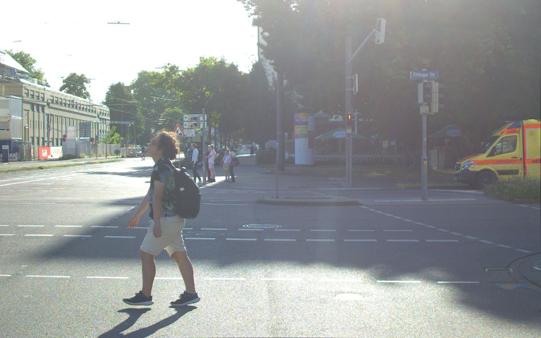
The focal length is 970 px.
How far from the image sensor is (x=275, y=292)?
10649 millimetres

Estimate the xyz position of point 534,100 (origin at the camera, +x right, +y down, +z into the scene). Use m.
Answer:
(11.91, -2.90, 43.25)

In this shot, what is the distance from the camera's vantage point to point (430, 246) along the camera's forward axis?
51.9 ft

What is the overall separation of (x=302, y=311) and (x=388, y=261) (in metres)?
4.59

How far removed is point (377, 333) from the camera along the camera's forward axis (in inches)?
333

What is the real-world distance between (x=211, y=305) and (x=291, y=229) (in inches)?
346

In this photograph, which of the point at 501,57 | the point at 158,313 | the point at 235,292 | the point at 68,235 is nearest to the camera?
the point at 158,313

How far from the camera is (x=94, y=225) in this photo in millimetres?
18684

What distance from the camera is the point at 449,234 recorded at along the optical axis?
1783 centimetres

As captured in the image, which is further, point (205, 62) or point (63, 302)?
point (205, 62)

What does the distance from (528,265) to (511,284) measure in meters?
1.97

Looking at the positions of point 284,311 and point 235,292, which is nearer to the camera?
point 284,311

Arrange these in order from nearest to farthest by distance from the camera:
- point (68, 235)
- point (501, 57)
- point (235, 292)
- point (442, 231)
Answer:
point (235, 292)
point (68, 235)
point (442, 231)
point (501, 57)

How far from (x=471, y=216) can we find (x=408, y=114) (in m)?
28.3

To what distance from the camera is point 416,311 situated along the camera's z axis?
964cm

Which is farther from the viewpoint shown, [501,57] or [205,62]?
[205,62]

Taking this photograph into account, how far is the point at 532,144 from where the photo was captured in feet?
123

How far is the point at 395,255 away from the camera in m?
14.7

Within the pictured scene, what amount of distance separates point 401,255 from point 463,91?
29585 millimetres

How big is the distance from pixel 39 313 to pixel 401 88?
119 feet

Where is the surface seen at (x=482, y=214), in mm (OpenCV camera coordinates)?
(4859, 1101, 21969)

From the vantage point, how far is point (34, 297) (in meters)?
10.0

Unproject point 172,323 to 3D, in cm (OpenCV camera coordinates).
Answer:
(-88, 142, 876)
